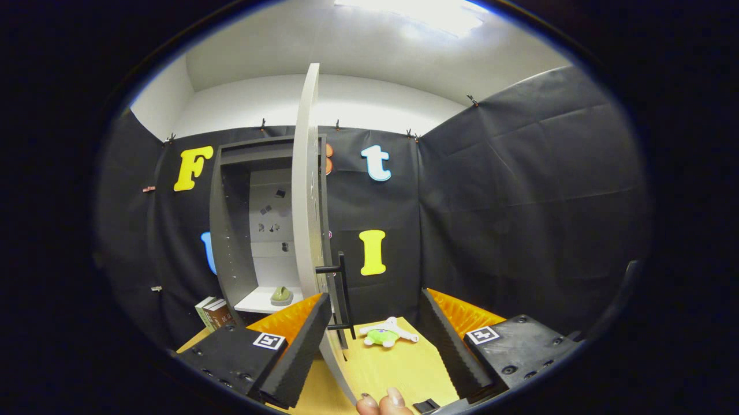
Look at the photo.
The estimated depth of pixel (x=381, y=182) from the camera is 115 centimetres.
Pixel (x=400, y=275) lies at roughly 114 centimetres from the camera.
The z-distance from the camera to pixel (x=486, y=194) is 75 centimetres.
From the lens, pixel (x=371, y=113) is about 121 centimetres away.
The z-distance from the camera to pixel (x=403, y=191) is 119 centimetres.
